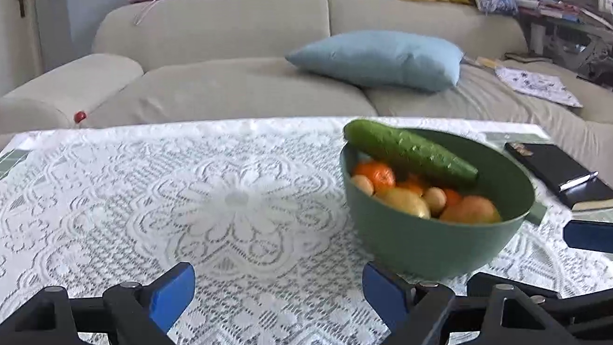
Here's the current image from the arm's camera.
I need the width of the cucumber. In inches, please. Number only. 1.6
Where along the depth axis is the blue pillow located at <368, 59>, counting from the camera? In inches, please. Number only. 31.6
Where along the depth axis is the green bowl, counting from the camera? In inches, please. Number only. 9.7
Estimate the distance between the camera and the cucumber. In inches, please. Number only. 12.8
